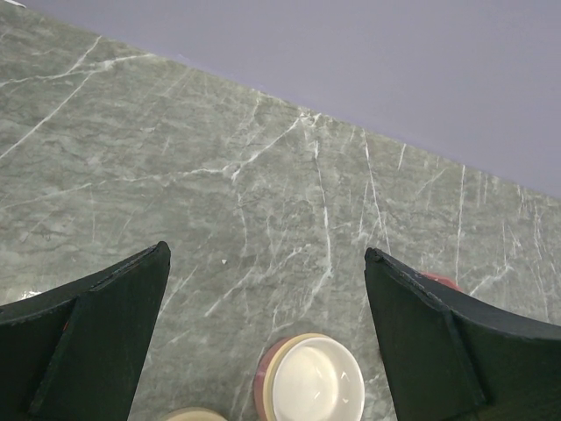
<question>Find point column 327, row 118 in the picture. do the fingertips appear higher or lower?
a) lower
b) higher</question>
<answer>a)</answer>
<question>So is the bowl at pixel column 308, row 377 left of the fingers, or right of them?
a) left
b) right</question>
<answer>b)</answer>
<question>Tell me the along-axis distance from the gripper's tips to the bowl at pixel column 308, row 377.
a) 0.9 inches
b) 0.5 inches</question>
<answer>a)</answer>
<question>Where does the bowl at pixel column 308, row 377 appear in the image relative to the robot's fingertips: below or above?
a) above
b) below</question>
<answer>b)</answer>
